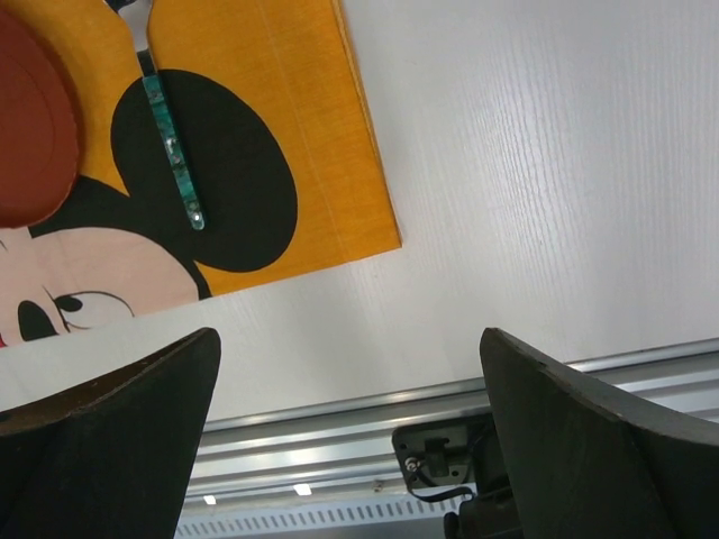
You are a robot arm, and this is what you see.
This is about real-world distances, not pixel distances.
What's the distance between the point at (140,217) and the point at (281,189)?
=> 12.4 cm
What's the distance between the point at (189,40) and the point at (554,103)?
=> 25.6 cm
What's the distance between the point at (565,216) and the point at (594,215)?
=> 2.1 cm
Let me know the depth of the point at (140,217).
=> 36.1 cm
The point at (60,428) — depth?
=> 6.9 cm
Estimate the camera's range to the point at (554,103).
=> 29.6 cm
The point at (594,215) — depth?
=> 32.0 cm
Please tell me the depth of the point at (565,216) as seen from the camera.
=> 32.3 cm
